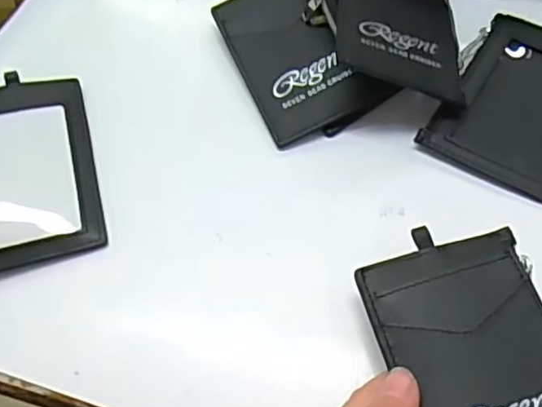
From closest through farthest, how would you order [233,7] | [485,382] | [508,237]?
[485,382]
[508,237]
[233,7]

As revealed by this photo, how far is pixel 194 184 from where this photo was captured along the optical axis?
1.075 ft

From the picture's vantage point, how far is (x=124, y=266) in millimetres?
304

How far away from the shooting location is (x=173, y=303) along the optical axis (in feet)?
0.96

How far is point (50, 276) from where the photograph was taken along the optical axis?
0.30 meters

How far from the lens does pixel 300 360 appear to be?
272 mm

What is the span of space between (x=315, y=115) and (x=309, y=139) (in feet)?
0.04

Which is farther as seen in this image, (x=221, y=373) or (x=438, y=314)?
(x=221, y=373)

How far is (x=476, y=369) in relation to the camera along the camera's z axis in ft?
0.78

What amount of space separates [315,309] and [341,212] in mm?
52

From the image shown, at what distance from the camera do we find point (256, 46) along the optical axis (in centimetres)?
35.8

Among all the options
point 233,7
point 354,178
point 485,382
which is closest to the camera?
point 485,382

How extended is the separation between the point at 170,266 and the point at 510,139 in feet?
0.60

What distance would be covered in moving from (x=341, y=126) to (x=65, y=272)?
0.16 meters

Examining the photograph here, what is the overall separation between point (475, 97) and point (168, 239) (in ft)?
0.58

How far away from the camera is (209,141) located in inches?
13.44

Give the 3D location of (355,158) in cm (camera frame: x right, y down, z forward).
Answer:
(4.5, -2.4, 32.2)

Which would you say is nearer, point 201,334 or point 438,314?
point 438,314

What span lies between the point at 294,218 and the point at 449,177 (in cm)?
8.1

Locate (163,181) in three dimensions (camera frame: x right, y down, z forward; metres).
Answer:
(-0.056, -0.012, 0.330)

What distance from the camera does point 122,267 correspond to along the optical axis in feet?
1.00

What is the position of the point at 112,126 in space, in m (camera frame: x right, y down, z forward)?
(-0.088, -0.043, 0.349)
